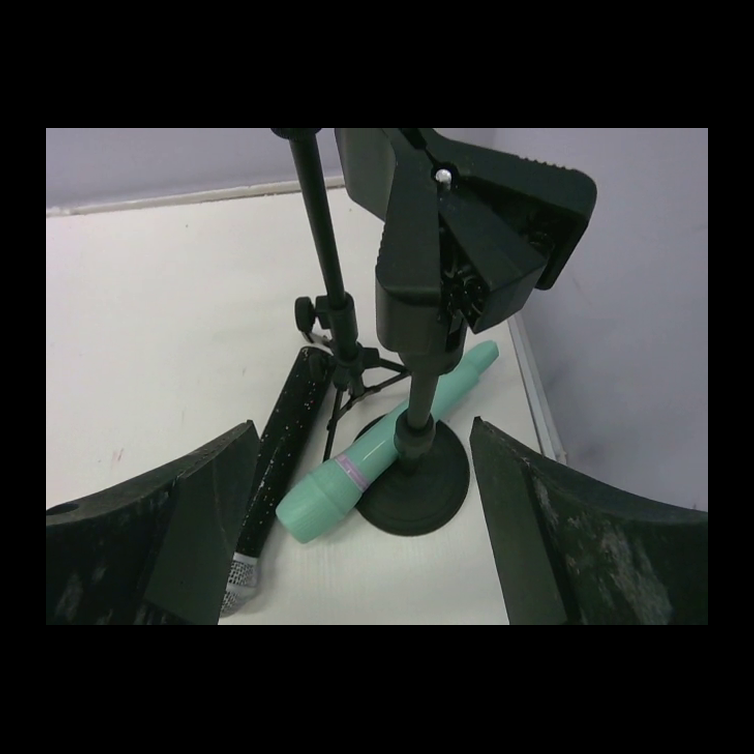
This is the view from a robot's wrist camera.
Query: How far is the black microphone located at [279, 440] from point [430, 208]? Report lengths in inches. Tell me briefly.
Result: Estimated: 11.5 in.
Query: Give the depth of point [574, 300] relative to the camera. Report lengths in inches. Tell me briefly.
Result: 14.1 in from the camera.
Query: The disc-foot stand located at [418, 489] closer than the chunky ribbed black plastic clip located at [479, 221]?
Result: No.
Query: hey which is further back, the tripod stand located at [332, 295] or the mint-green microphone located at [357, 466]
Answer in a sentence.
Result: That's the mint-green microphone.
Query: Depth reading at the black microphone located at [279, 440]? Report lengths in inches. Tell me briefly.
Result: Looks like 13.6 in.
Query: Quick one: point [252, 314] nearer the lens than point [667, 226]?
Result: No.
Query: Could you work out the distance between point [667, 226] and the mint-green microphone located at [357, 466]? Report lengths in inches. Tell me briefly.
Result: Around 10.3 in.
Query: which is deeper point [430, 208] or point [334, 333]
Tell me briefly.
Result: Point [334, 333], by depth.
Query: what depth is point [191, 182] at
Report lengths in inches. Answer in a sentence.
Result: It's 20.1 in away.
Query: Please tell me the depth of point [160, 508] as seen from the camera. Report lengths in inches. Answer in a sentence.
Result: Point [160, 508] sits about 3.3 in away.
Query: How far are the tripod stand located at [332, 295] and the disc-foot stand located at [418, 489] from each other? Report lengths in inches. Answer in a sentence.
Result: My estimate is 7.6 in.
